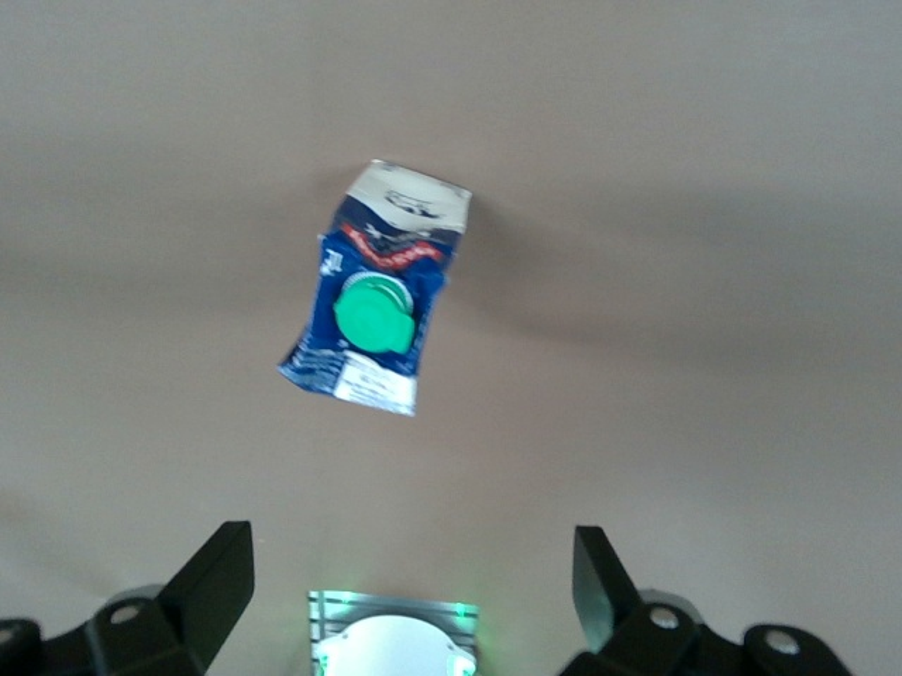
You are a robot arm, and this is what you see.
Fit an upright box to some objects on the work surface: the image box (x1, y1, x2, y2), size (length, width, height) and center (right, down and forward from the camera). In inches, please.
blue wipes packet: [279, 161, 471, 415], [2.8, 2.7, 7.8], [-1.3, -1.8, 12.8] in

